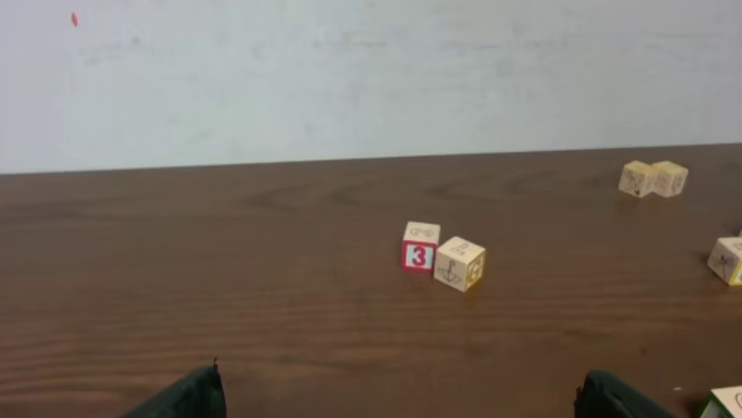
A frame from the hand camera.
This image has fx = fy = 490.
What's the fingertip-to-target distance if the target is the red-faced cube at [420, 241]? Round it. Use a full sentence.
The gap between the jaw tips and the red-faced cube at [420, 241] is about 0.31 m.

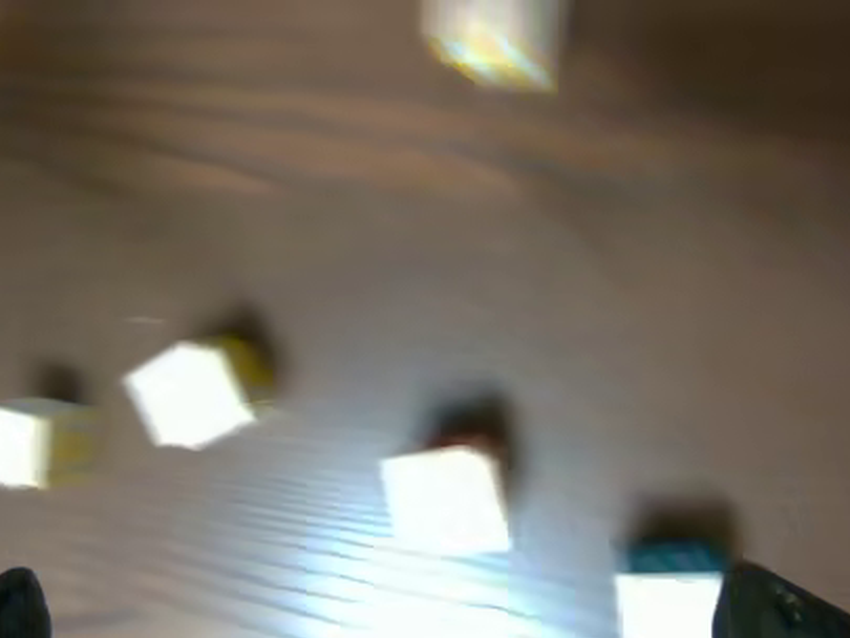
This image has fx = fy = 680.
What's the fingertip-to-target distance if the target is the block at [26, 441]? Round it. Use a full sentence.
The gap between the jaw tips and the block at [26, 441] is about 0.23 m.

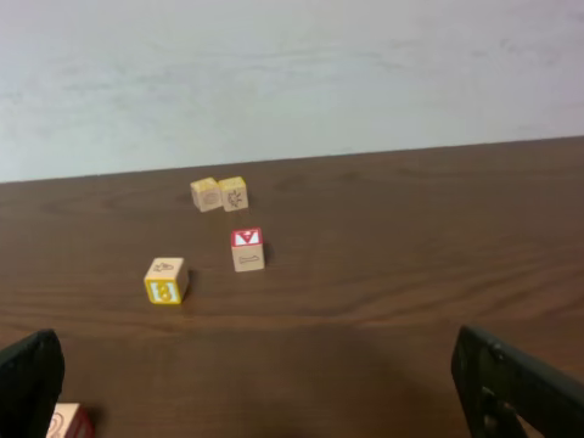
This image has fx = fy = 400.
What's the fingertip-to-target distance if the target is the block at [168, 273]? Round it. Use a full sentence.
The gap between the jaw tips and the block at [168, 273] is about 0.27 m.

